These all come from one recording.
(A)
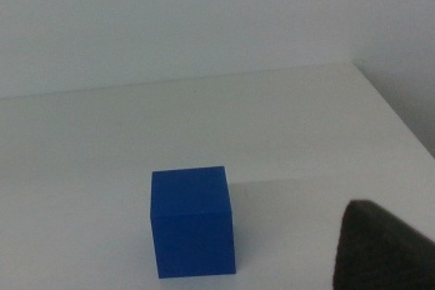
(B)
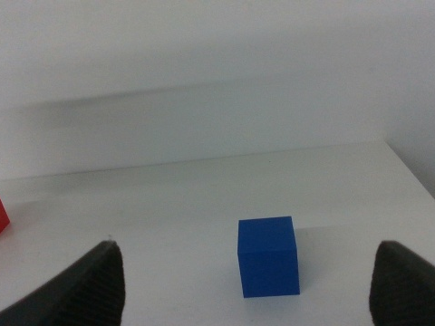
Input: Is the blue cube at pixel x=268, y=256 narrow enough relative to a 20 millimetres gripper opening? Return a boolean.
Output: False
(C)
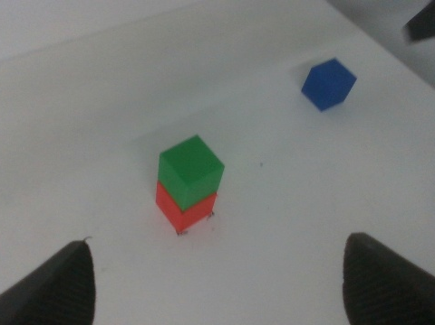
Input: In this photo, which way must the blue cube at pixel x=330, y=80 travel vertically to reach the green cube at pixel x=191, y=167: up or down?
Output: Down.
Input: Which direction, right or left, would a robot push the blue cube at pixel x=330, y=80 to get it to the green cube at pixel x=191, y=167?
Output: Left.
